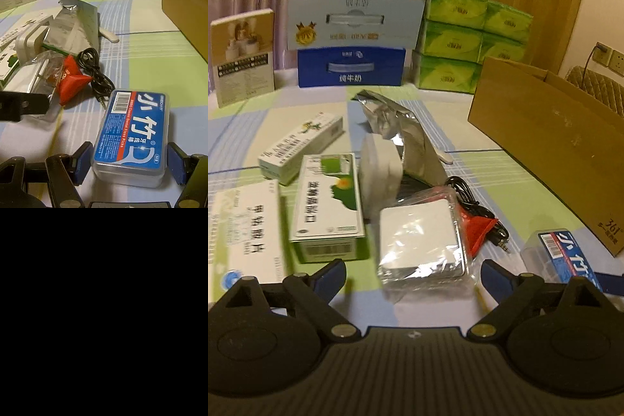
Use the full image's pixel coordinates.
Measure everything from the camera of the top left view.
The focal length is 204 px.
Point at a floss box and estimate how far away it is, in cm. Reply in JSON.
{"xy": [132, 135], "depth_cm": 12.9}
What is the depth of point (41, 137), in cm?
19.1
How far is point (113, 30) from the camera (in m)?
0.34
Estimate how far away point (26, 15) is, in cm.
44.7
